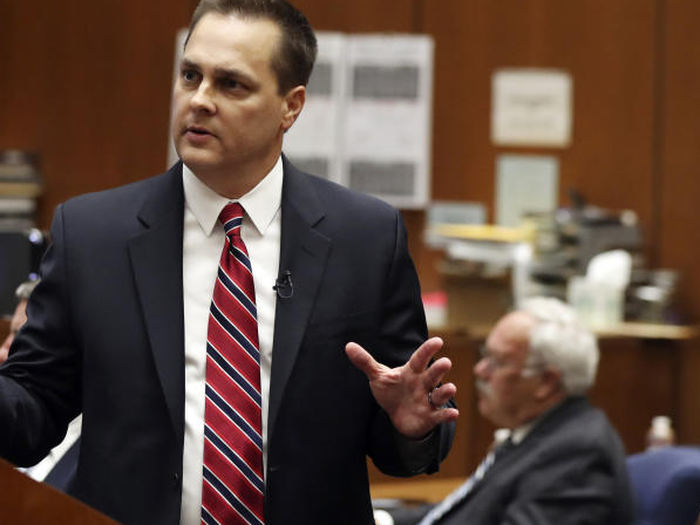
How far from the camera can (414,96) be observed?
38.2ft

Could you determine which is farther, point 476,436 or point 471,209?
point 471,209

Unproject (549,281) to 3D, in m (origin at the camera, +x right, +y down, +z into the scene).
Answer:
(0.75, 0.07, 10.60)

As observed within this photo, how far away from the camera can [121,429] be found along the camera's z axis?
141 inches

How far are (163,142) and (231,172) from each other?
8.15 m

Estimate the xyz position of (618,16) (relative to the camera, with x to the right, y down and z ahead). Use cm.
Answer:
(111, -101, 1154)

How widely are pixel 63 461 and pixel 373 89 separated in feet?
21.6

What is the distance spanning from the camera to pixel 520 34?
11.6 meters

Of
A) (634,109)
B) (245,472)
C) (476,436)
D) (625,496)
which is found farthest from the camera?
(634,109)

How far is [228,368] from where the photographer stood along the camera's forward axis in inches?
141

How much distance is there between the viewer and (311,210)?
3.85 m

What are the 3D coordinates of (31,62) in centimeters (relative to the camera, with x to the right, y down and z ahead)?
(-139, -87, 1217)

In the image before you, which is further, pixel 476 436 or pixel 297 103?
pixel 476 436

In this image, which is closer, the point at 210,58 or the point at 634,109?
the point at 210,58

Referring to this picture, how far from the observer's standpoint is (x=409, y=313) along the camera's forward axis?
387cm

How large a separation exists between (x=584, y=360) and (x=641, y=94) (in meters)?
4.55

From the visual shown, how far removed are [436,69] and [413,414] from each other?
8.17 metres

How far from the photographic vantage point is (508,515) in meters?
6.58

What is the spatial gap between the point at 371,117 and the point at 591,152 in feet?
3.05

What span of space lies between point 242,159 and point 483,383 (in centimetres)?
366

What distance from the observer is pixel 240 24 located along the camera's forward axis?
368 cm

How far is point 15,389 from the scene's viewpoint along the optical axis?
362 centimetres

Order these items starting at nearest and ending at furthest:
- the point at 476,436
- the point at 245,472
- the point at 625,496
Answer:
the point at 245,472, the point at 625,496, the point at 476,436
